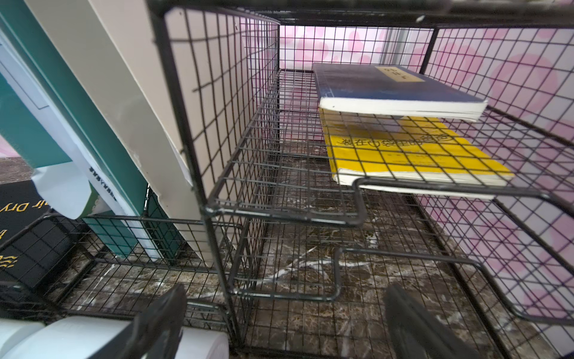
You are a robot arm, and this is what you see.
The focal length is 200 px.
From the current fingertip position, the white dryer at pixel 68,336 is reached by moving 131 mm left, 44 mm down and 5 mm forward.
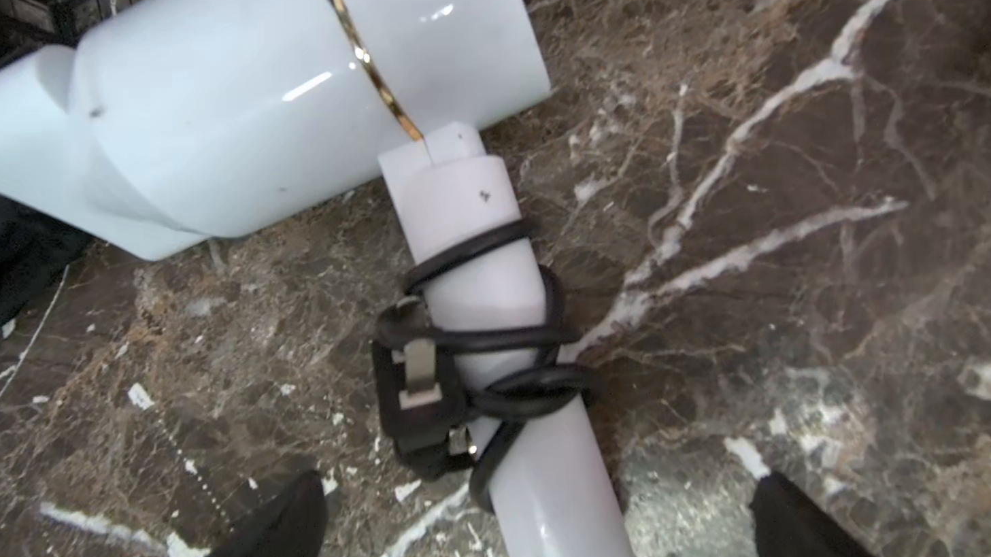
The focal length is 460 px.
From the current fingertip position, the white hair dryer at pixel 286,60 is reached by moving 61 mm left, 74 mm up and 52 mm forward.
